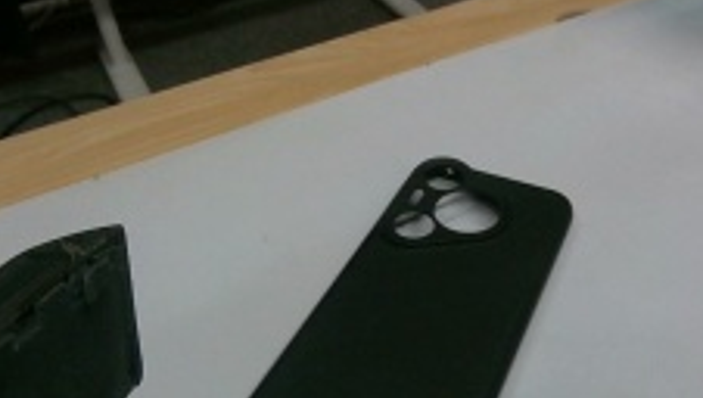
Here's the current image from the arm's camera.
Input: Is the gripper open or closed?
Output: It isn't clear from this photo, as a pair of gripper fingers can't be made out.
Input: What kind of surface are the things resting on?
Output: A white tabletop with a wooden edge
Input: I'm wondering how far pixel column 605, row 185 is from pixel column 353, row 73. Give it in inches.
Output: It comes to 8in.
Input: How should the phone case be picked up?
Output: Grip it gently by its side edges so that it doesn't bend.
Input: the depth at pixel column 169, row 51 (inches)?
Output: Maybe 70in.
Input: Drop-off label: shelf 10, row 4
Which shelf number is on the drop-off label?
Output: The drop-off label says shelf 10.
